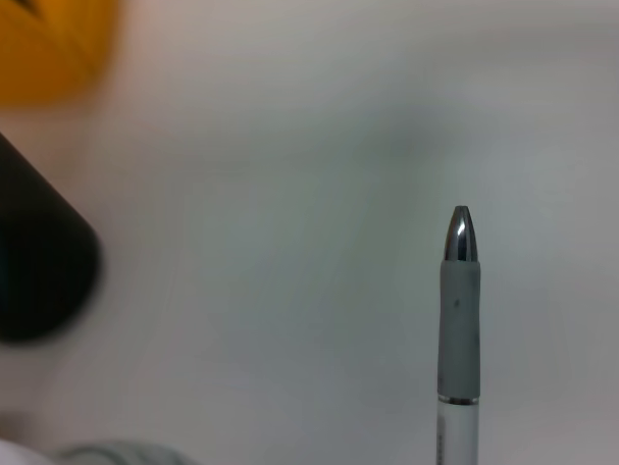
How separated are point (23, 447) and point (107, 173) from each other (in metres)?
0.15

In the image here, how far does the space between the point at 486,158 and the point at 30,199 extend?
0.23 meters

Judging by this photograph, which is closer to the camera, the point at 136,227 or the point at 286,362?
the point at 286,362

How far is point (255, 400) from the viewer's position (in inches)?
11.43

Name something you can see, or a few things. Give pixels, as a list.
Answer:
- pen (458, 333)

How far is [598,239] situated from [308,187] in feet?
0.48

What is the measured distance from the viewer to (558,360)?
276 mm

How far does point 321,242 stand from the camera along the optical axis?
32.2 cm

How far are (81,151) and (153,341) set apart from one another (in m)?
0.14

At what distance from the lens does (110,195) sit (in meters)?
0.36

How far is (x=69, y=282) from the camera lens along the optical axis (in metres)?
0.32

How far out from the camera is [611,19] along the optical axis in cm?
35.4

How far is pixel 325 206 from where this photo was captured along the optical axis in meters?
0.33

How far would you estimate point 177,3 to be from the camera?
419mm

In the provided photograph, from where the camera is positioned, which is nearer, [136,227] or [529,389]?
[529,389]

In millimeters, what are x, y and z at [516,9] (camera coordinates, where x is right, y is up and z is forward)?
(121, 131, 369)

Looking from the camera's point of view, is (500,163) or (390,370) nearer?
(390,370)

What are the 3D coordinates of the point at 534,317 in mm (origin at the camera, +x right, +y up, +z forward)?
(103, -39, 286)
